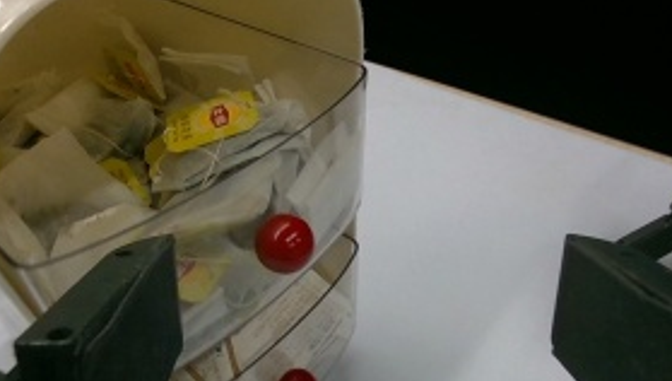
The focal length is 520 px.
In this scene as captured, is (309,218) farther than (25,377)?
Yes

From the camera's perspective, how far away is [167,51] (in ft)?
0.725

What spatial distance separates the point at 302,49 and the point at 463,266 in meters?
0.198

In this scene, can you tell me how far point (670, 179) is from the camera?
0.409 meters

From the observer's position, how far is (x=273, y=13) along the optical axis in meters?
0.191

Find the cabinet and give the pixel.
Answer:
(177, 10)

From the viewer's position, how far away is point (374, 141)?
45.1cm

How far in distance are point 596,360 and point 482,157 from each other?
35.9 centimetres

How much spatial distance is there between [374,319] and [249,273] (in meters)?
0.147

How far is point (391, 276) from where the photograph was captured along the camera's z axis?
0.329 meters

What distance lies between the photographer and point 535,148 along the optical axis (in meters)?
0.443

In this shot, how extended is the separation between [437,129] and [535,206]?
12.0 cm

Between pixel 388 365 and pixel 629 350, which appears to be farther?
pixel 388 365

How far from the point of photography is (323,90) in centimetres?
19.5

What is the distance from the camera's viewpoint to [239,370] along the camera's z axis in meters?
0.192

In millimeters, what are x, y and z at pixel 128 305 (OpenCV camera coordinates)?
(-31, 17, 76)

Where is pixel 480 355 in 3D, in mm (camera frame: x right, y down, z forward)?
(79, 91, 283)
